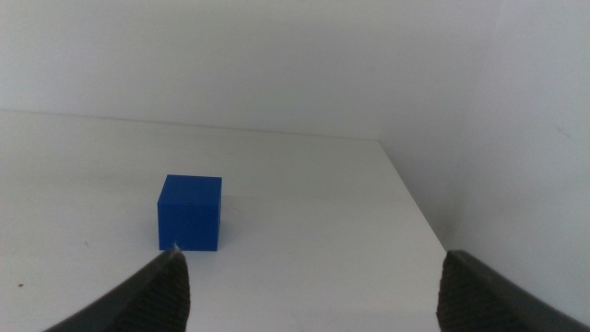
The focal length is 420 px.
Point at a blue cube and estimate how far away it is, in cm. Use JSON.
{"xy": [190, 214], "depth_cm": 36.4}
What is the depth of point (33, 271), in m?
0.333
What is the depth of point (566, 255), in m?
0.440
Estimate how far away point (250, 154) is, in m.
0.583
